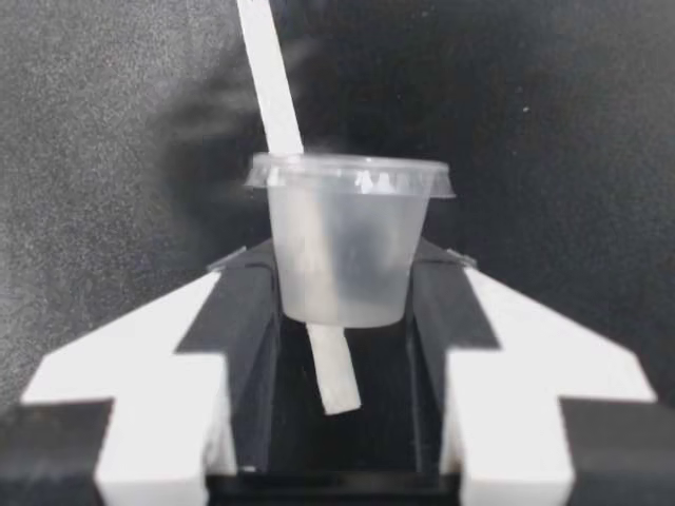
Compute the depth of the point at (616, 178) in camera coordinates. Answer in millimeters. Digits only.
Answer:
156
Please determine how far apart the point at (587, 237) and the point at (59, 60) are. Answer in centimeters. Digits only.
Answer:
15.5
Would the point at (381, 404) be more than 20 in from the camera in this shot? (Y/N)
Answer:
N
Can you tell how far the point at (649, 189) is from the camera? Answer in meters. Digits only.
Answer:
0.154
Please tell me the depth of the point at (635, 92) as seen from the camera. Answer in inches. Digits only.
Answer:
6.3
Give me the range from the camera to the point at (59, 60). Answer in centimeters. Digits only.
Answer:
19.7
